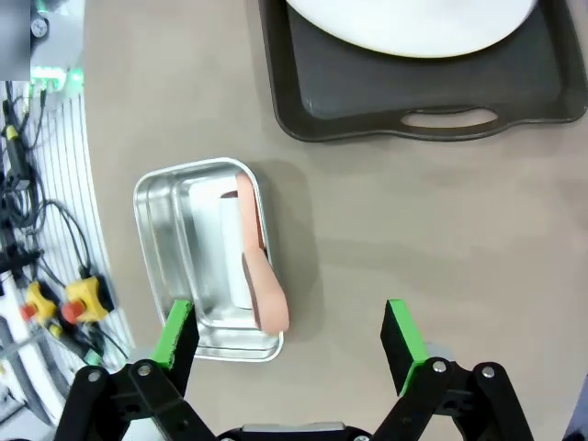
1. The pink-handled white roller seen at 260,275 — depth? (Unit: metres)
approx. 0.195 metres
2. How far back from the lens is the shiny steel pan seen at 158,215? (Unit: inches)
approx. 12.4 inches
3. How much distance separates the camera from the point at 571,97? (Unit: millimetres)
approx. 203 millimetres
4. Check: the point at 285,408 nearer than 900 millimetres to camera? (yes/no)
yes
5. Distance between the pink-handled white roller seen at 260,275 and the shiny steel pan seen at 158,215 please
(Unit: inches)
approx. 6.7 inches
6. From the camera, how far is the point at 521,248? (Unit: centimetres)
approx. 26.1 centimetres
